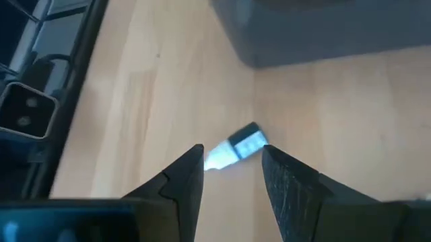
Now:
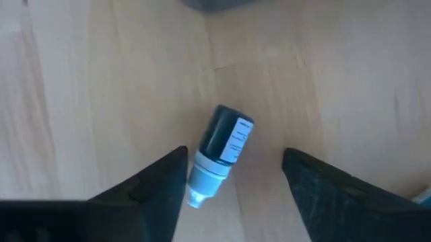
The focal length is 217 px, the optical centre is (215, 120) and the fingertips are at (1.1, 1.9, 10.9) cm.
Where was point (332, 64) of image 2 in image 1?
[335, 108]
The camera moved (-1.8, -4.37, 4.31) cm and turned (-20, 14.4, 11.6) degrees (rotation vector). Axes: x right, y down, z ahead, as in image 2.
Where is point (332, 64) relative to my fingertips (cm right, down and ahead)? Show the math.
Match in image 1: (335, 108)
Lens distortion: small
With the camera's turn undone = (335, 108) rotated by (20, -14.4, -11.6) degrees = (267, 13)
Parallax in x = 267 − 332 = -65 px
Pixels from centre = 267 − 215 = 52 px
Depth = (focal length × move right − pixels from centre × move ahead) / parallax = (217 × (-1.8) − 52 × 4.31) / (-65) = (-390.6 − 224.12) / (-65) = -614.72 / (-65) = 9.5 cm
Right of the camera = (x − centre x) × depth / focal length = (332 − 215) × 9.5 / 217 = 5.1 cm
Down from the camera = (y − centre y) × depth / focal length = (64 − 120) × 9.5 / 217 = -2.5 cm
Offset = (right, down, depth) − fingertips = (5.1, -2.5, 9.5) − (1.1, 1.9, 10.9) = (4.0, -4.4, -1.4) cm
Between the fingers? no
